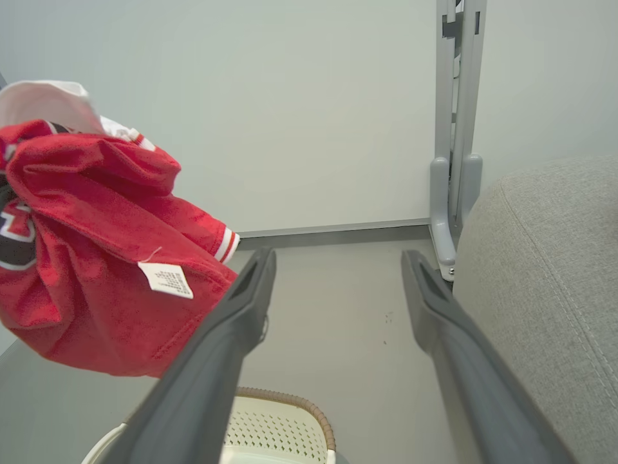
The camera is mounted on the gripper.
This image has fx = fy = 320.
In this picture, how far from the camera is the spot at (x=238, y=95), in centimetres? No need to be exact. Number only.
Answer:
68
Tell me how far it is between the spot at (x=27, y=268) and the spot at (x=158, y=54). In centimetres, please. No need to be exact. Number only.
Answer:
62
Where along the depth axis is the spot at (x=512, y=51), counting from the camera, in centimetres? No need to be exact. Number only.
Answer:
54
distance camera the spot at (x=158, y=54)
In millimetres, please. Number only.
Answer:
652
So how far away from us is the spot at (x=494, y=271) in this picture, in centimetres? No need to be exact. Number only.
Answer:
33
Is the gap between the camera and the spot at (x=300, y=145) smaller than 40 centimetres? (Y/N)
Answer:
N
